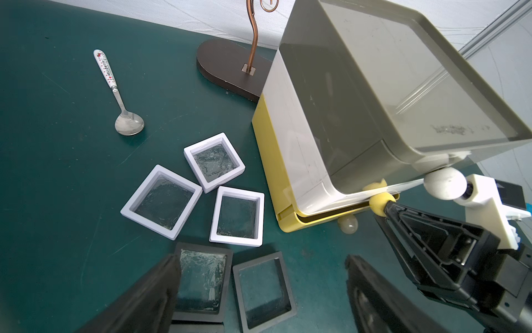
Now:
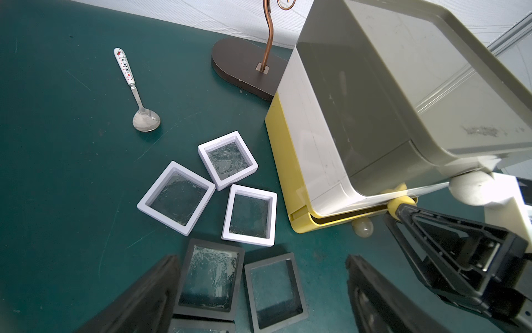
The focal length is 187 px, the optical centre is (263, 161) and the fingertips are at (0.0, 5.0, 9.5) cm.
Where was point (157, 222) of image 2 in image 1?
[143, 227]
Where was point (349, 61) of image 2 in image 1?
[327, 63]
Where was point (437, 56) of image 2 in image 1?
[412, 58]
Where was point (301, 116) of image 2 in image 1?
[285, 117]
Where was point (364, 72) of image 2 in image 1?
[341, 74]
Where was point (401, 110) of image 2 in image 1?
[374, 111]
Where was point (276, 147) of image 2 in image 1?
[263, 148]
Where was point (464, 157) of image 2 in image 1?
[431, 154]
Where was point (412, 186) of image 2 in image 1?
[391, 183]
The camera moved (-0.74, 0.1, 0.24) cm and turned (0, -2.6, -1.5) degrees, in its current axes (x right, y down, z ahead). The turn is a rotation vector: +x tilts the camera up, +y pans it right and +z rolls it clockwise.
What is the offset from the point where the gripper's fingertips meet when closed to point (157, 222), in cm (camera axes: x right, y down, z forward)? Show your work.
In image 1: (143, 227)
Lens distortion: small
Corrected for the turn = (143, 227) rotated by (0, 2.6, 1.5) degrees = (153, 222)
Disparity in x = 153 − 157 = -4 px, too small to triangulate
Depth by eye ≈ 23.5 cm
Right of the camera ≈ -13.3 cm
Down from the camera ≈ 7.1 cm
Offset = (right, down, depth) − fingertips = (-13.3, 7.1, 23.5) − (0.0, 5.0, 9.5) = (-13.3, 2.1, 14.0) cm
Between the fingers? no
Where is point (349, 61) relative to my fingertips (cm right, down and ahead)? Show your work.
In image 1: (327, 63)
Lens distortion: small
Corrected for the turn = (327, 63) rotated by (0, 2.6, 1.5) degrees = (339, 63)
Disparity in x = 339 − 349 = -10 px
Pixels from centre = 339 − 263 = 76 px
Depth = (focal length × move right − pixels from centre × move ahead) / disparity = (187 × (-0.74) − 76 × 0.24) / (-10) = (-138.38 − 18.24) / (-10) = -156.62 / (-10) = 15.7 cm
Right of the camera ≈ 7.2 cm
Down from the camera ≈ -7.8 cm
Offset = (right, down, depth) − fingertips = (7.2, -7.8, 15.7) − (0.0, 5.0, 9.5) = (7.2, -12.8, 6.2) cm
Between the fingers? no
